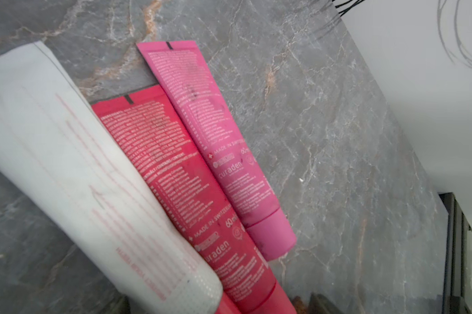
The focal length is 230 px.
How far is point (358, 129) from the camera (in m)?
0.286
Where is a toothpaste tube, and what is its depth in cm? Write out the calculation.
Pixel: (176, 59)
Opposite edges: (164, 42), (288, 251)
Span in pixels = sqrt((288 - 164)^2 + (251 - 42)^2) = 243 px
Actual span ≈ 15.1 cm
Depth = focal length * actual span / span in pixels = 230 * 15.1 / 243 = 14.3 cm
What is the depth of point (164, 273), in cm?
9.6
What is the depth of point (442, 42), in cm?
33.0
